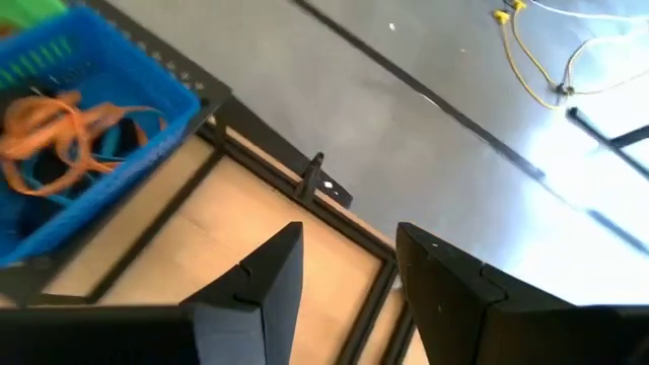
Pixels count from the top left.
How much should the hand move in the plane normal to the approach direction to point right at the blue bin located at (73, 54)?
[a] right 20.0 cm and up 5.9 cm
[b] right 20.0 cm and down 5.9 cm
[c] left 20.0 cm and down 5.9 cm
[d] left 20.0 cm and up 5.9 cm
[d] left 20.0 cm and up 5.9 cm
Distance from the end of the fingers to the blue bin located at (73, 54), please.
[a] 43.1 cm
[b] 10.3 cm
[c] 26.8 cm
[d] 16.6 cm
[c] 26.8 cm
